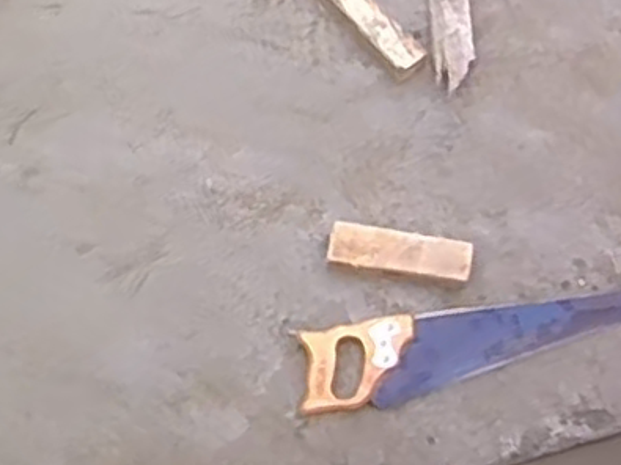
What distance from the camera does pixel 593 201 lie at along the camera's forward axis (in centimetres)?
144.1

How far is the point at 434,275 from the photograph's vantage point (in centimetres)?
135.1

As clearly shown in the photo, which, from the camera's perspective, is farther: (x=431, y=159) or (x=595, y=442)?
(x=431, y=159)

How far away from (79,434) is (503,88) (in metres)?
0.851

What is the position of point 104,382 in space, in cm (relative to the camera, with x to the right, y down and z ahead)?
(-30.2, 22.0, 135.1)

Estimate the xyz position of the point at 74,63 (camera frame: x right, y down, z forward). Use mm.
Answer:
(-378, -270, 1497)

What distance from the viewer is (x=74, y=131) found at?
1.461 m

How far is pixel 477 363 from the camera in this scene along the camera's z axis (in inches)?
52.89

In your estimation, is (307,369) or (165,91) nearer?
(307,369)

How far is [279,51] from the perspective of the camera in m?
1.531

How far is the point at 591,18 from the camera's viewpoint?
155.0cm

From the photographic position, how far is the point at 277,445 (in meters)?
1.307

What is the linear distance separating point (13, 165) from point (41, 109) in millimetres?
102

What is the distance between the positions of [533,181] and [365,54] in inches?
13.40

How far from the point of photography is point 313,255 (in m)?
1.405

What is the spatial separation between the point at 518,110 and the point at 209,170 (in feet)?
1.647

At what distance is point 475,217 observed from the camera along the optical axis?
143.2 centimetres

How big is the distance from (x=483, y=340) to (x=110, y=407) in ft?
1.813

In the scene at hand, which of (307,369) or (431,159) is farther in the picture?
(431,159)

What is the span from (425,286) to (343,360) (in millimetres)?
170

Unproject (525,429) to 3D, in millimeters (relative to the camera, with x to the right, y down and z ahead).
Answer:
(309, 283, 1322)
